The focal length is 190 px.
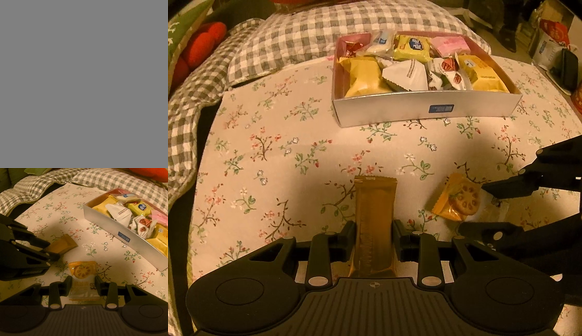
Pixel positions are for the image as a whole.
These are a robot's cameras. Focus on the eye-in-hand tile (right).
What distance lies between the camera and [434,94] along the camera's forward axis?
19.2cm

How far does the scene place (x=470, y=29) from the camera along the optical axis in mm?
310

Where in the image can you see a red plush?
(196, 49)

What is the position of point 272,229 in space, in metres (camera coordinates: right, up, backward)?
(-0.107, -0.053, -0.176)

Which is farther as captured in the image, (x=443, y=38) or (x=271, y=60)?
(x=271, y=60)

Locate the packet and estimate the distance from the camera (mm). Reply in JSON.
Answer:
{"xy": [458, 200], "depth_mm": 150}

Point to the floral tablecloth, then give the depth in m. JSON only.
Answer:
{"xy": [271, 144], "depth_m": 0.223}

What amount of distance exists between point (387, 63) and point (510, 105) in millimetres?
179

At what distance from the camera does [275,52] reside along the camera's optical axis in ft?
0.904

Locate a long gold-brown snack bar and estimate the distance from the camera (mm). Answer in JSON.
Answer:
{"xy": [375, 207], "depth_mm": 163}

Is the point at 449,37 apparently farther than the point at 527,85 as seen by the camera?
No

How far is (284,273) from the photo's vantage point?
0.061m

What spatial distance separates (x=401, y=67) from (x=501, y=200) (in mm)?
175

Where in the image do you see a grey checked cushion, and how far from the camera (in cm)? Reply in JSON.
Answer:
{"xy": [297, 38], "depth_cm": 27.3}

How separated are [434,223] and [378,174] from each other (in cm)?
7.6

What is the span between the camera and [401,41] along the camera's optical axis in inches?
9.85

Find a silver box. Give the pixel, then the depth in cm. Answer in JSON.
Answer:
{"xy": [424, 110], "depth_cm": 21.4}

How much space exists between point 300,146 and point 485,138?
0.228m

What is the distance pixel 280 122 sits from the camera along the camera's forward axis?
0.783ft

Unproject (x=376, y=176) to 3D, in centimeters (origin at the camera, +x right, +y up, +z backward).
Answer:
(0.1, 0.1, -17.6)

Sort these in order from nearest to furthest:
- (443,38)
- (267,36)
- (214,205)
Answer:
1. (214,205)
2. (443,38)
3. (267,36)

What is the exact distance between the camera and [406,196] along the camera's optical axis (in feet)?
0.625

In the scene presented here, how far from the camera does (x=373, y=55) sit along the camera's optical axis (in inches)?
8.60
